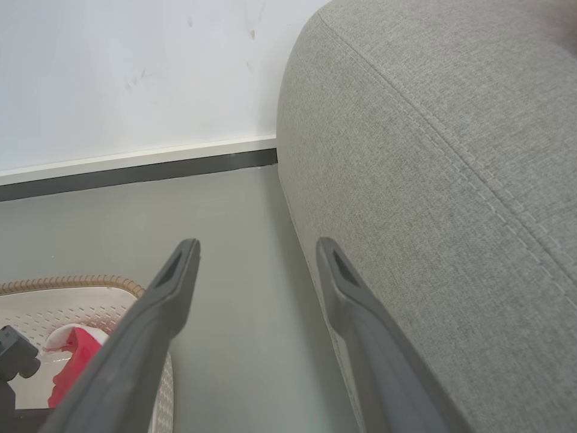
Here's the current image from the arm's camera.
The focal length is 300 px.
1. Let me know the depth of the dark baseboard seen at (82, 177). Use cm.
53.9
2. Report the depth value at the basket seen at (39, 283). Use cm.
26.8
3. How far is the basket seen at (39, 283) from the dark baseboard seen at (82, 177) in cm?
34.1
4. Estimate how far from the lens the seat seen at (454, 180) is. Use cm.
14.5
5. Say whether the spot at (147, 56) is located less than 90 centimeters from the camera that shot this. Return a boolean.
True
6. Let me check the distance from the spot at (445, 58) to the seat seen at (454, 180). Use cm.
8.7
